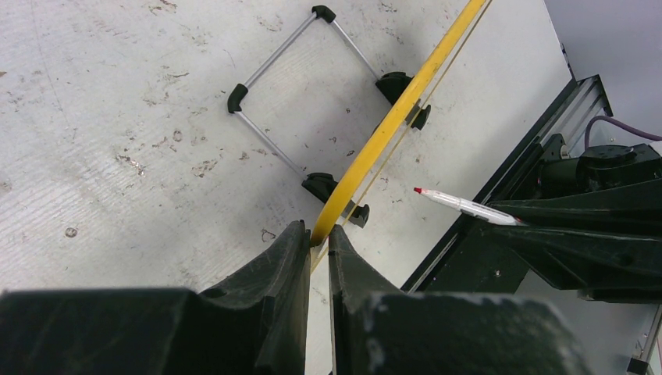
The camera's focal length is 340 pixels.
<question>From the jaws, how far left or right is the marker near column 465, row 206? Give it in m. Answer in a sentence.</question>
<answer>Measured sideways from the fingers, the position of the marker near column 465, row 206 is 0.102 m right.</answer>
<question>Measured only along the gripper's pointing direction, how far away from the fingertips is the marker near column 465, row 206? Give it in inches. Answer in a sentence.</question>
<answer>In the gripper's forward direction, the gap from the tips to the marker near column 465, row 206 measures 2.5 in.</answer>
